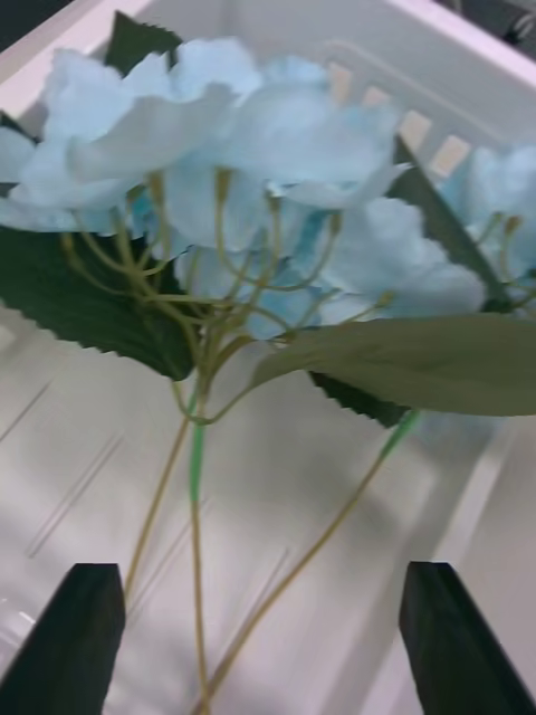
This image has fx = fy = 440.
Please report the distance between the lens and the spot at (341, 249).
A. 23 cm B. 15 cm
B
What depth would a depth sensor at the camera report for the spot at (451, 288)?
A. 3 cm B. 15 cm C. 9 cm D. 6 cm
B
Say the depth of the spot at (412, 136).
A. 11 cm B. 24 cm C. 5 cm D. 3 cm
B
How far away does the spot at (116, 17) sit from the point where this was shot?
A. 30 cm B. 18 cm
B
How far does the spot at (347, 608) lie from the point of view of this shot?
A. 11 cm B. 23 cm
B
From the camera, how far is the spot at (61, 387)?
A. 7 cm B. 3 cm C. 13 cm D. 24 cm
D
